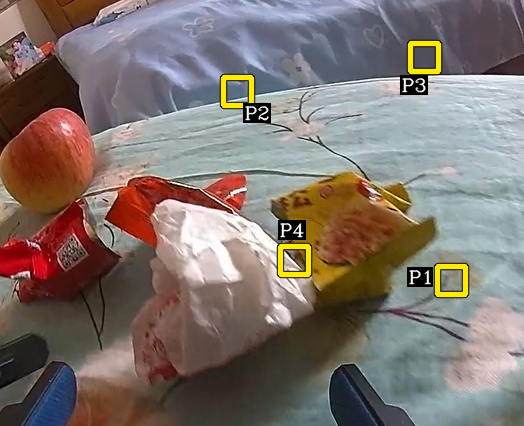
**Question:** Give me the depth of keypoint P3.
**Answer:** 21.5in

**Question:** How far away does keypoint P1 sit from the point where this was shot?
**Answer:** 5.8in

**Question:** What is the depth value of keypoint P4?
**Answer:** 5.4in

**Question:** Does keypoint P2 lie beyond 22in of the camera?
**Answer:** No

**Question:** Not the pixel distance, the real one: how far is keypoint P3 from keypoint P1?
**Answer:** 20.6in

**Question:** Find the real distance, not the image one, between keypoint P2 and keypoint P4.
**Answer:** 13.1in

